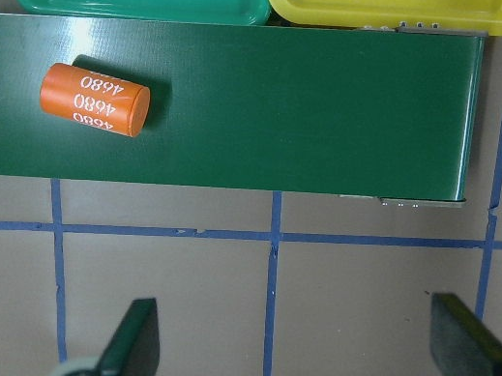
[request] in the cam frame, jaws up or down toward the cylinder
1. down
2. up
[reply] 2. up
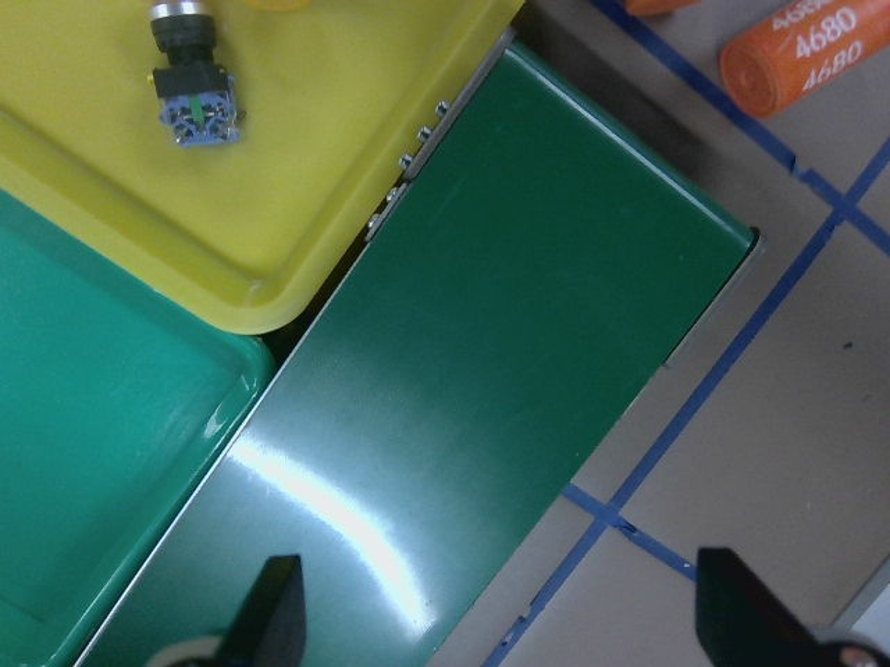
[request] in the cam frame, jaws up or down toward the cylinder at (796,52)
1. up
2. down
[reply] 1. up
